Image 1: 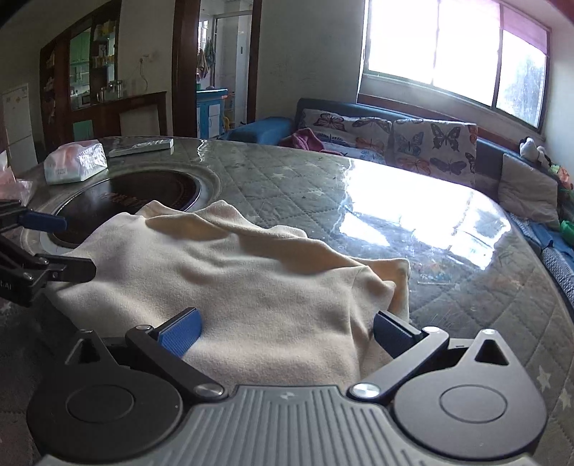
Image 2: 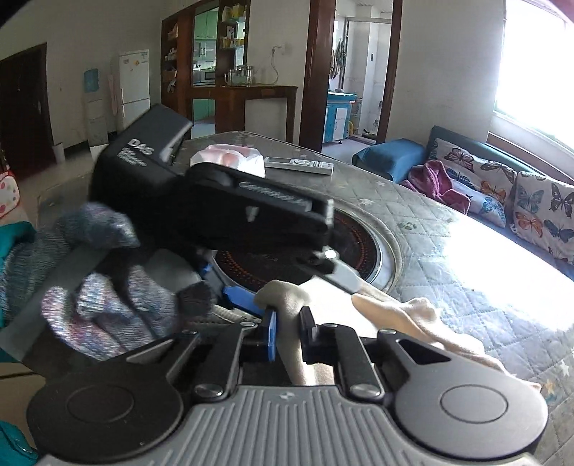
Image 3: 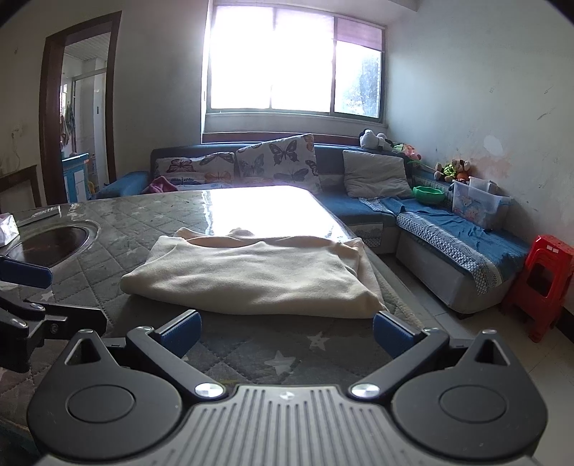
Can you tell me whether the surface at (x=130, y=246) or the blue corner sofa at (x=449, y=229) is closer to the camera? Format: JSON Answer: {"result": "surface at (x=130, y=246)"}
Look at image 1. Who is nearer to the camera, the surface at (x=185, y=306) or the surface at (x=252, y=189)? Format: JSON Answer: {"result": "surface at (x=185, y=306)"}
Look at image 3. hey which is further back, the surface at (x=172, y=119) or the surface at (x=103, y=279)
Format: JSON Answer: {"result": "surface at (x=172, y=119)"}
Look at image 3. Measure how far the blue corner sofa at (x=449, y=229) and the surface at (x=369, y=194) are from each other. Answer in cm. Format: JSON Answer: {"result_cm": 76.5}
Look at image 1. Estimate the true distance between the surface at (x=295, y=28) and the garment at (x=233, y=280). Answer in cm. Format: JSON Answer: {"result_cm": 209.6}
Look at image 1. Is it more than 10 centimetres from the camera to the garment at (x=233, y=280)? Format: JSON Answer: {"result": true}
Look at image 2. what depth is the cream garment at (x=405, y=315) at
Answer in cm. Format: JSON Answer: {"result_cm": 22.6}
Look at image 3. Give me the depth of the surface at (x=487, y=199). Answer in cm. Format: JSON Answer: {"result_cm": 138.4}
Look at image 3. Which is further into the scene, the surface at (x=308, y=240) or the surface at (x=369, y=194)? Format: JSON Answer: {"result": "surface at (x=369, y=194)"}
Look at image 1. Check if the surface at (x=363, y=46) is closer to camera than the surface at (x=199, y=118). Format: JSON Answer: {"result": true}
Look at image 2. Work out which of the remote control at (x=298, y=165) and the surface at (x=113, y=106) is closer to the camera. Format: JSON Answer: {"result": "remote control at (x=298, y=165)"}
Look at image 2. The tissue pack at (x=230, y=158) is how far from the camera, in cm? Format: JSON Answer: {"result_cm": 43.4}
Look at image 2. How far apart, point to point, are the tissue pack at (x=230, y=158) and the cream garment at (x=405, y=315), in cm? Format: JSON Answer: {"result_cm": 36.7}
